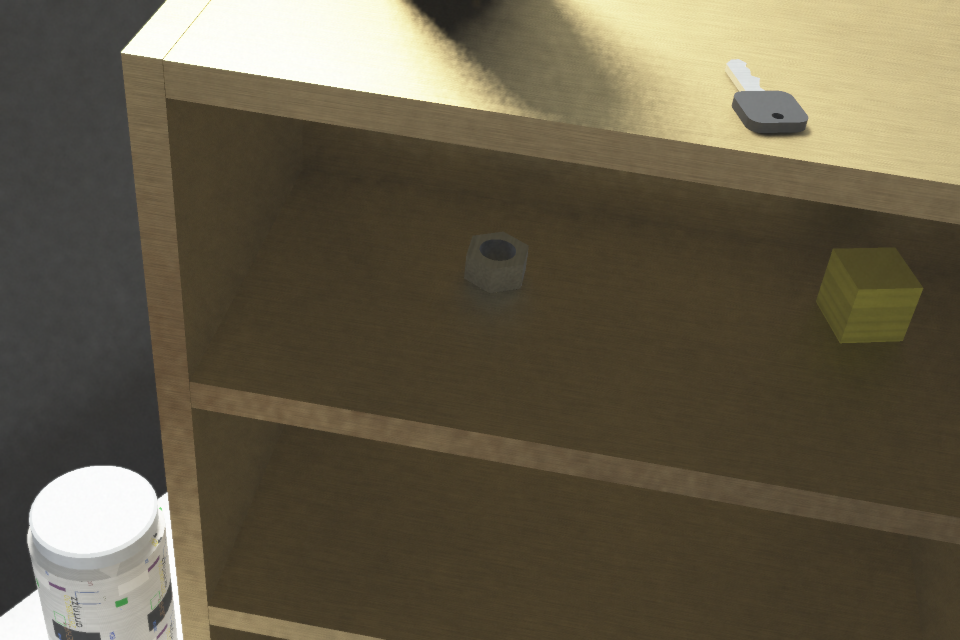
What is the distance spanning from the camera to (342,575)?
1.943 feet

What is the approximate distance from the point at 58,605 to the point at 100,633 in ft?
0.110

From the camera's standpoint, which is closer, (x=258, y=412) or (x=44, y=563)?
(x=258, y=412)

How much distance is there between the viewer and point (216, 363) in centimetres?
49.5

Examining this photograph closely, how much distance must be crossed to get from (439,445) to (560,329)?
0.268 ft

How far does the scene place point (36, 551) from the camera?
782 millimetres

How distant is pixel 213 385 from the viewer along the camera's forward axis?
485 mm

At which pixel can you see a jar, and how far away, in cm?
(102, 557), 76.6 cm

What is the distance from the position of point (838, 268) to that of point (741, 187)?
165 millimetres

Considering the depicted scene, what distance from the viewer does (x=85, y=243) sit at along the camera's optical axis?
38.20 inches

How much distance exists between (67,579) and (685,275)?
44.5 cm

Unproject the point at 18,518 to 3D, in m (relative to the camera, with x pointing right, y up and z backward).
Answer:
(-0.390, -0.168, -1.045)

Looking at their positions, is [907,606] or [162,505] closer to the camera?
[907,606]

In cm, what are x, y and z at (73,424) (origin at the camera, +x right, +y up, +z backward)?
(-34.5, -8.9, -105.1)

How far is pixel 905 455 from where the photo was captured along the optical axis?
0.487 metres

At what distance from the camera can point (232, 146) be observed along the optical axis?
1.605 ft

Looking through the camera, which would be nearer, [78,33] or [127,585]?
[127,585]

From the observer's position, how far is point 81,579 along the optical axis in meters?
0.771
